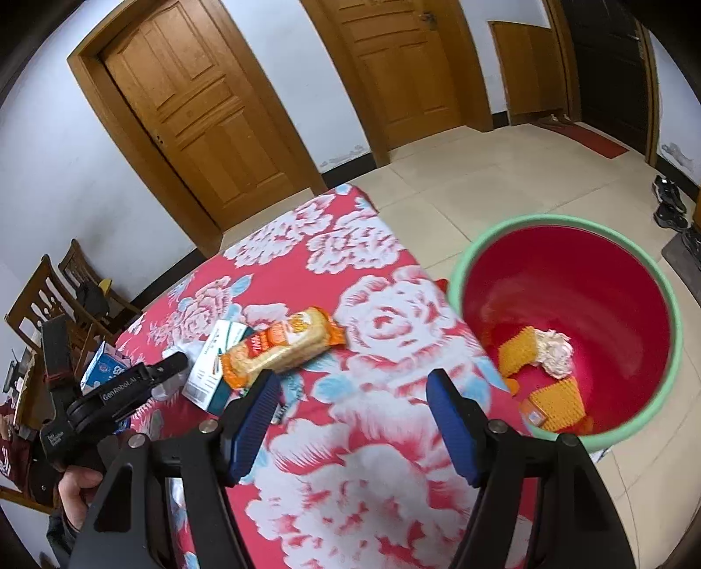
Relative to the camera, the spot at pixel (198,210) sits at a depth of 1.7 m.
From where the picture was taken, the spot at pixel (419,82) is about 1.4 m away.
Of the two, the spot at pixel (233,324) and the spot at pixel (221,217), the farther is the spot at pixel (221,217).
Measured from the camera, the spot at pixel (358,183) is 1.6 m away.
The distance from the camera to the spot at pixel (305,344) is 0.2 m.
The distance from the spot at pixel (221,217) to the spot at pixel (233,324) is 1.9 m.
